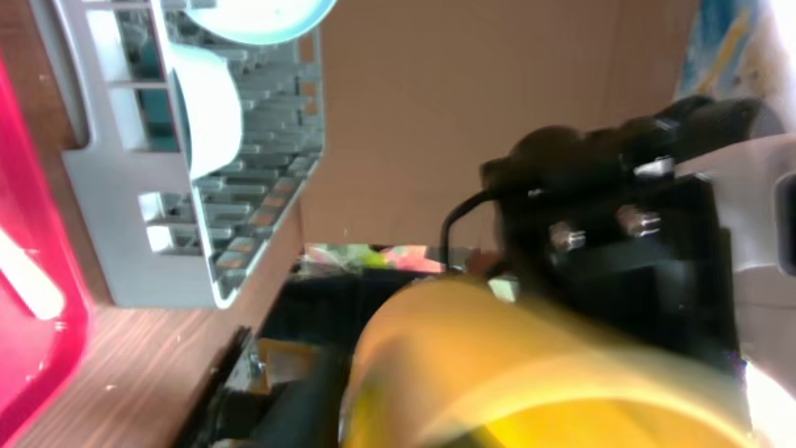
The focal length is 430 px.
1. In this picture, the white spoon is left of the gripper or right?
left
2. how far is the white spoon in front of gripper along the direction its pointing
I need it in cm.
roughly 17.5 centimeters
